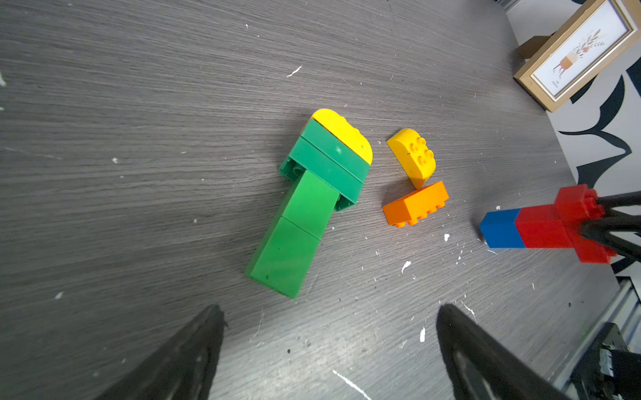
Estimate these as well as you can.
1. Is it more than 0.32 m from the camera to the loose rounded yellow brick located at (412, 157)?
No
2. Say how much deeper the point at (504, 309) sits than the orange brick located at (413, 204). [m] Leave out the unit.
0.072
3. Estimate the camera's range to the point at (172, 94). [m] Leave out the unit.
0.164
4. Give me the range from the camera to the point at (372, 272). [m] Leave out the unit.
0.202
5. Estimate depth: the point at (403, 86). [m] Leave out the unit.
0.299
